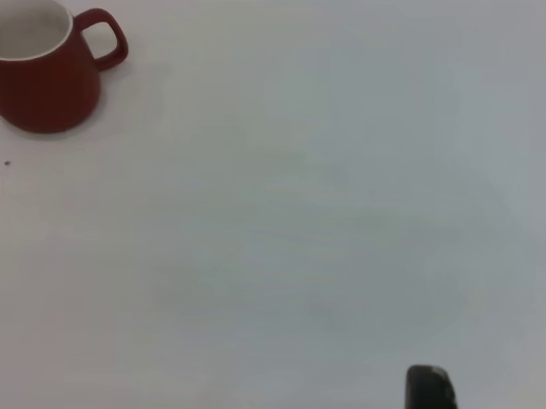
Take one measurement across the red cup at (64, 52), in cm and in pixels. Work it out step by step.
Actual span ≈ 10.2 cm
Edge pixels: (64, 7), (64, 129)
Apparent span = 129 - 7 = 122 px
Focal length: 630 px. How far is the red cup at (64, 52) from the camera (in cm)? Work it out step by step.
Depth = focal length · actual span / apparent span = 630 · 10.2 / 122 = 52.7 cm
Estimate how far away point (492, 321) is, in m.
0.51
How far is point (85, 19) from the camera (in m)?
0.53
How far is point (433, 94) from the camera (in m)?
0.62
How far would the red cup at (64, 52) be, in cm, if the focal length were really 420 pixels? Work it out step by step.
Depth = focal length · actual span / apparent span = 420 · 10.2 / 122 = 35.1 cm
